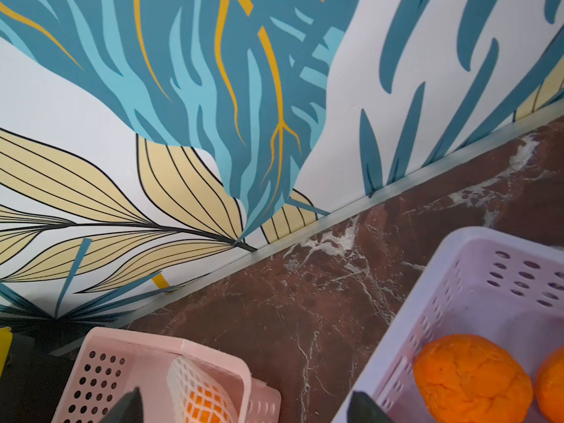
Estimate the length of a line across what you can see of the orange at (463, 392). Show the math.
Real size ≈ 5.9 cm
Opposite edges: (434, 417), (509, 355)
Size in pixels = √((509 - 434)² + (417 - 355)²) = 97 px
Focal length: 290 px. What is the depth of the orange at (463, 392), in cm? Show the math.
Distance from the camera = focal length · real size / size in pixels = 290 · 5.9 / 97 = 17.6 cm
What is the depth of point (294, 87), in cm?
25.6
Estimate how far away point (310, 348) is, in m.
0.300
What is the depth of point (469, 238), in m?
0.194
